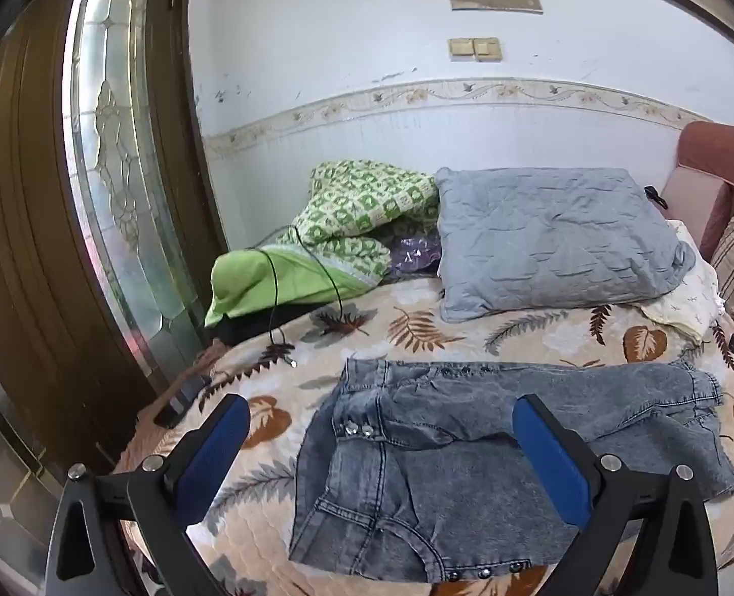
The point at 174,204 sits 931 millimetres from the camera.
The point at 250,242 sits 1288 millimetres from the camera.
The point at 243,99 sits 994 millimetres from the camera.
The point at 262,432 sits 422 millimetres from the camera.
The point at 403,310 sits 702 millimetres from the camera.
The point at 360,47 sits 829 millimetres from the camera.
